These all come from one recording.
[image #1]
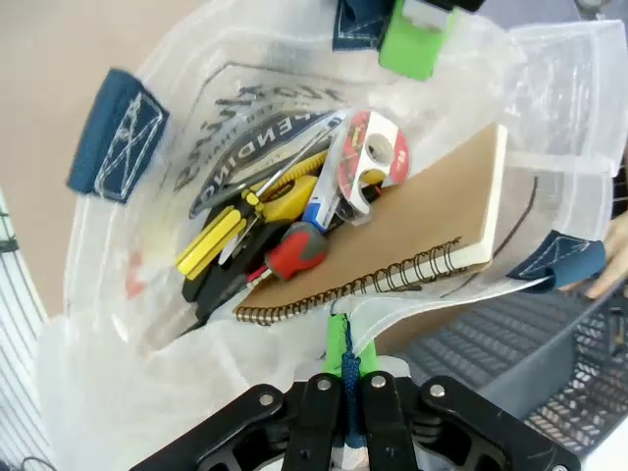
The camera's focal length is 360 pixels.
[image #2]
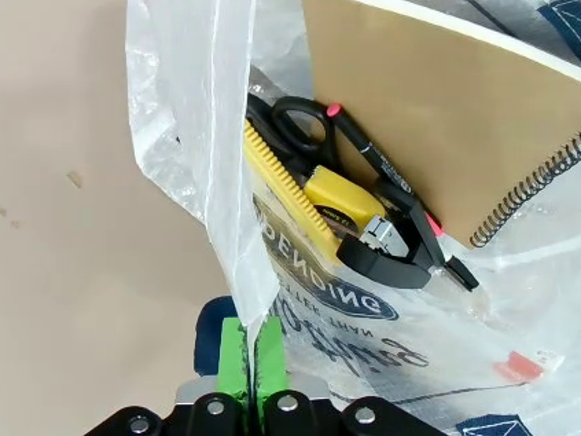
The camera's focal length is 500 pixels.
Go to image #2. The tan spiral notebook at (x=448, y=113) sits 0.210 meters from the camera.
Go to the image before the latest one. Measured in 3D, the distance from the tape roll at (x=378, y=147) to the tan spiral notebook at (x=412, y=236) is 0.116 meters.
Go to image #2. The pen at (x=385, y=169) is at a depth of 0.259 meters.
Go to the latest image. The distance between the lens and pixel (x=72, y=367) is 0.354 meters.
